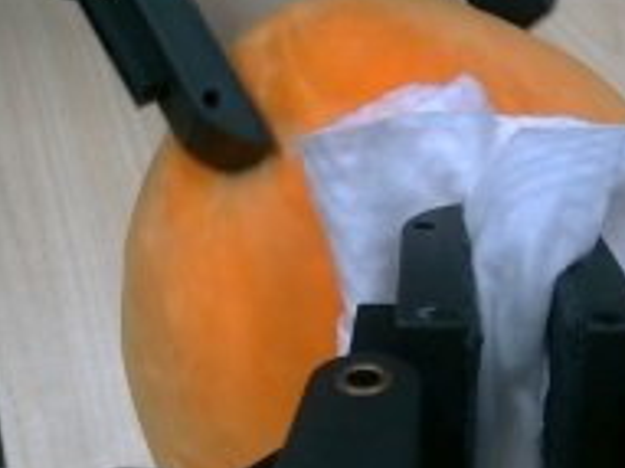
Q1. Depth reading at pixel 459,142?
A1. 9.4 centimeters

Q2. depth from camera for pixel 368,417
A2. 6.3 centimeters

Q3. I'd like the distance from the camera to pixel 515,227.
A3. 8.4 centimeters

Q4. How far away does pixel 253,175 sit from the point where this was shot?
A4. 11.1 centimeters

